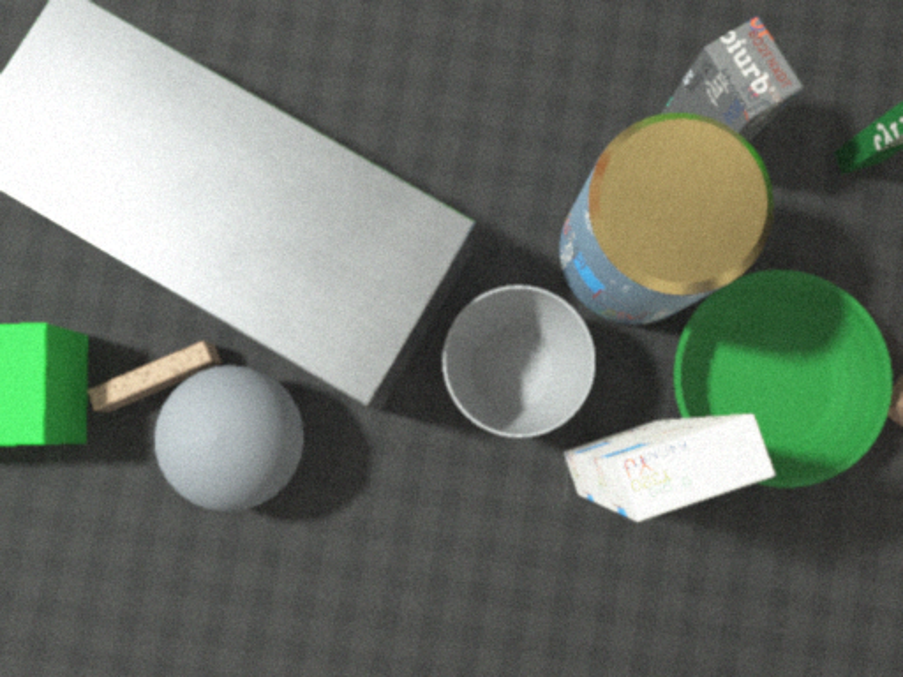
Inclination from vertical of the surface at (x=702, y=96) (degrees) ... 0°
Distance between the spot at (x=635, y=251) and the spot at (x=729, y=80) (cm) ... 9.1 centimeters
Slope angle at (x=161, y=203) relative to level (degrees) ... 0°
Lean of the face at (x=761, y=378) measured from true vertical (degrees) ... 90°
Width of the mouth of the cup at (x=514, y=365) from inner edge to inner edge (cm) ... 6.5 centimeters
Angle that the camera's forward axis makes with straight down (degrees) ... 6°
